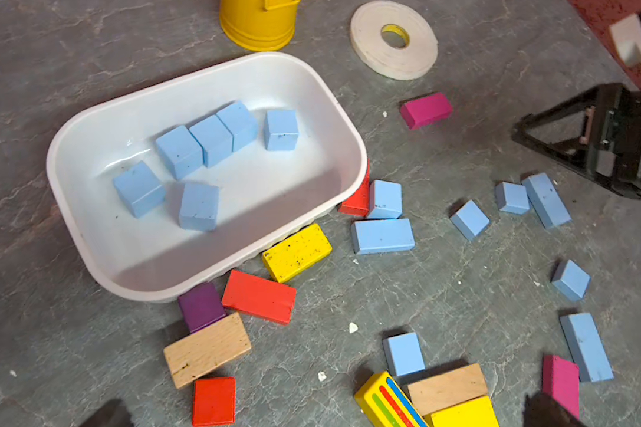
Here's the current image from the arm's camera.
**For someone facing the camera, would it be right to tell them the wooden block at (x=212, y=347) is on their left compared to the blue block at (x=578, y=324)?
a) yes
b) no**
b)

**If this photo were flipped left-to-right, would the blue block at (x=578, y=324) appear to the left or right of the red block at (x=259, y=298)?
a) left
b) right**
a)

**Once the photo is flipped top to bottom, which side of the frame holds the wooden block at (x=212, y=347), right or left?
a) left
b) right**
a)

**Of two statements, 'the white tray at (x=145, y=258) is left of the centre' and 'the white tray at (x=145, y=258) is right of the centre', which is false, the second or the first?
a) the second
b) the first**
a)

